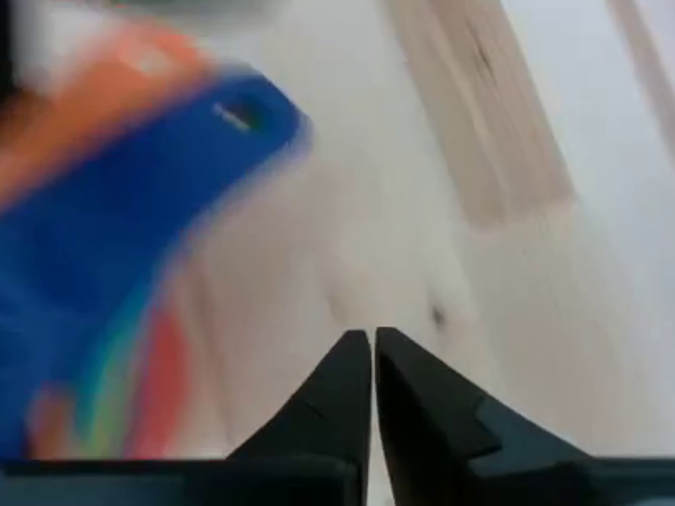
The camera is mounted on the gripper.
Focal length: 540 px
How far back from the lens is the spot at pixel [33, 289]? In metres, please. A rough figure will do.
Somewhere near 0.11 meters.
Give me the range from the camera to the spot at pixel [17, 387]. In metres, please. A rough figure will do.
0.11 meters, roughly.
Hey, which is nearer the camera, the spot at pixel [395, 369] or the spot at pixel [226, 248]?
Looks like the spot at pixel [395, 369].
Let me know the depth of the spot at pixel [445, 243]. In metres, please. A rough figure will do.
The depth is 0.18 meters.
